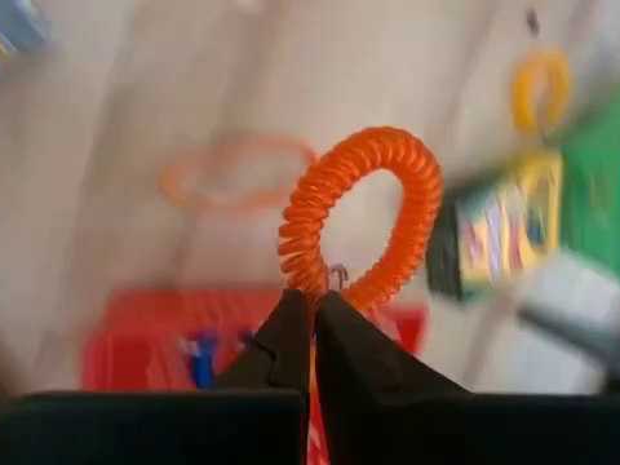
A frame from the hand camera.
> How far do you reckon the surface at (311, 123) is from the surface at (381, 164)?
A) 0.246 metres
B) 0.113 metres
B
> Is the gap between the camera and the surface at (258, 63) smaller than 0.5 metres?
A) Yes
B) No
A
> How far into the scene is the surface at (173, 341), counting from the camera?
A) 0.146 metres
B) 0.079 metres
A
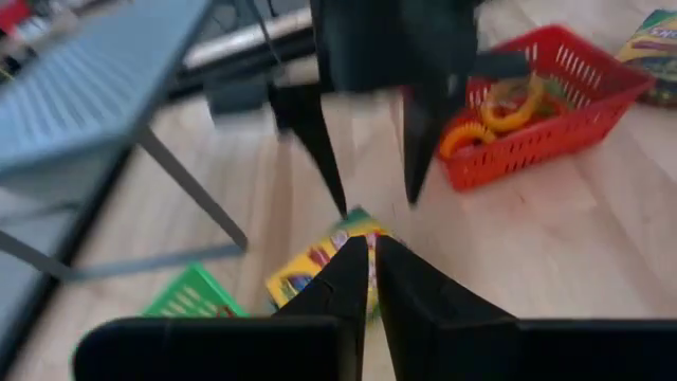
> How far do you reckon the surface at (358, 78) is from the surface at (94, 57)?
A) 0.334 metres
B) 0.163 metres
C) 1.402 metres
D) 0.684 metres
A
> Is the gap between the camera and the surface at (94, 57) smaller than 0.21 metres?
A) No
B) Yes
A
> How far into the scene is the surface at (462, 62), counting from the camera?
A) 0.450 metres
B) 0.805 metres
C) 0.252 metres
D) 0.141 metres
D
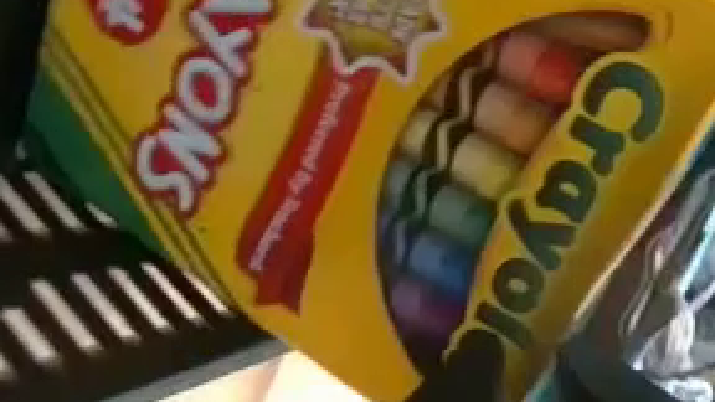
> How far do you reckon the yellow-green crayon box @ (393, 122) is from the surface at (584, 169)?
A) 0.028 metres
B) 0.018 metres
A
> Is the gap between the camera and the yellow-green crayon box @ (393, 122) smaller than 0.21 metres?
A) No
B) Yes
B
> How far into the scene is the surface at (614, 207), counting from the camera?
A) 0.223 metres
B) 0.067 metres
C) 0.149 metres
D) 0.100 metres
D
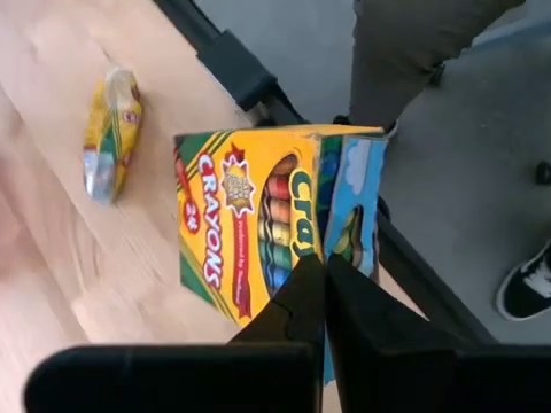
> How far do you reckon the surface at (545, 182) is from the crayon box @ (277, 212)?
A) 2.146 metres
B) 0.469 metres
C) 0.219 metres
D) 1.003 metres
D
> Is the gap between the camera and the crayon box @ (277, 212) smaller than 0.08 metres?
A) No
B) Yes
A
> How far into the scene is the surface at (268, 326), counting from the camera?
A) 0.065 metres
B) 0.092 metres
A
